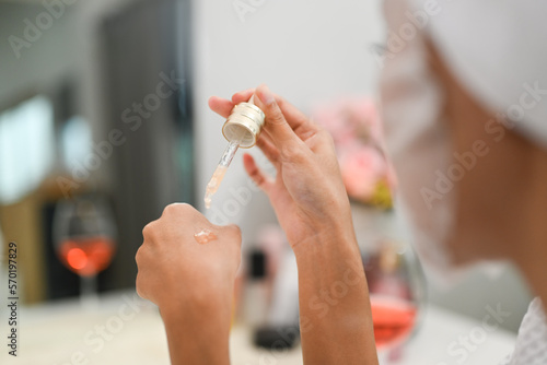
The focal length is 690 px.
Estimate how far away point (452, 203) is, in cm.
64.5
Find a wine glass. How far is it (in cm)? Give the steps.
Position in the image: (84, 240)
Edge pixels: (81, 196), (91, 306)
Apparent span = sqrt((91 - 81)^2 + (306 - 196)^2) = 110 px
Real span ≈ 18.9 cm
Depth = focal length * real span / apparent span = 690 * 18.9 / 110 = 118.6 cm
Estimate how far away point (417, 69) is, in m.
0.61
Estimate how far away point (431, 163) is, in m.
0.64
